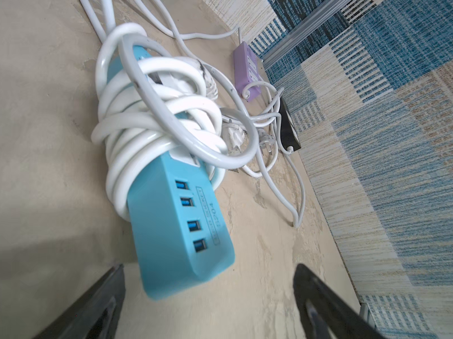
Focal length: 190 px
1. Would a small rightward shift of the gripper, as seen by the wrist camera, take it toward or away from the purple power strip at <246, 74>?
toward
2. In a depth image where larger numbers mean farther from the camera, which would have the smaller value, the blue power strip at <180, 233> or the purple power strip at <246, 74>?
the blue power strip
